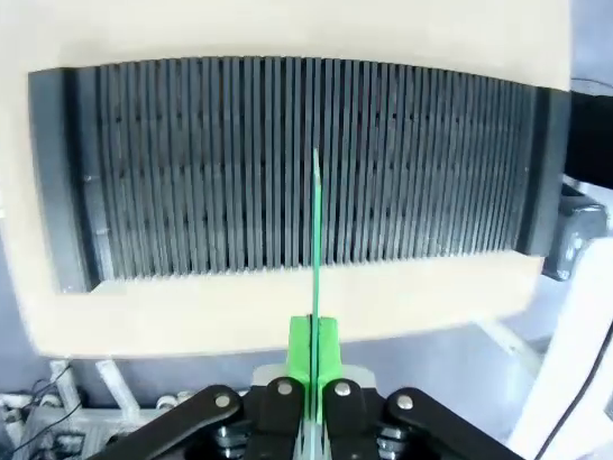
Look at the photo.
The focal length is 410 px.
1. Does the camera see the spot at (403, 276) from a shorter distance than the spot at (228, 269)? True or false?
False
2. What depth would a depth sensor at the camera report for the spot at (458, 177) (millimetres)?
358 millimeters
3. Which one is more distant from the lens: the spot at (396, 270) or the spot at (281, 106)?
The spot at (396, 270)
